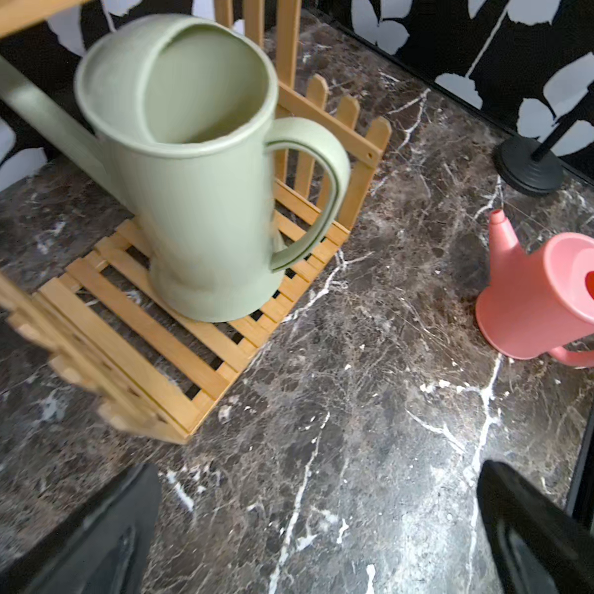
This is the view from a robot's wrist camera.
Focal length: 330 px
Say the depth of the pink watering can. A rough figure will do.
306 mm
Gripper needs to go left or right to reach the pink watering can?
Right
